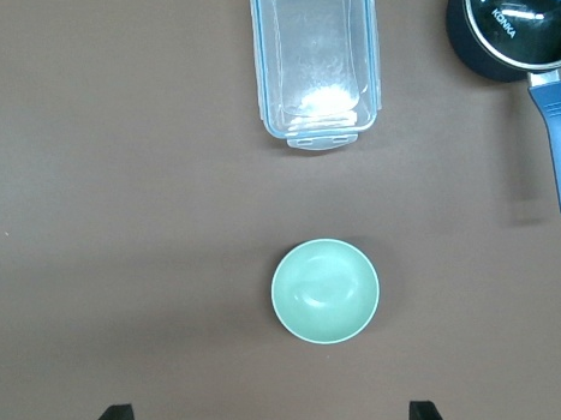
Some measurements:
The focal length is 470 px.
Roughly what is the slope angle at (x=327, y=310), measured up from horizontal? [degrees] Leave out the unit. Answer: 21
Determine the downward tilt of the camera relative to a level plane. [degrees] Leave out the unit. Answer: 85
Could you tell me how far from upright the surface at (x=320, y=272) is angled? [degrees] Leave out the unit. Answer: 90
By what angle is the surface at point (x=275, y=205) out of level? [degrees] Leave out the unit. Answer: 0
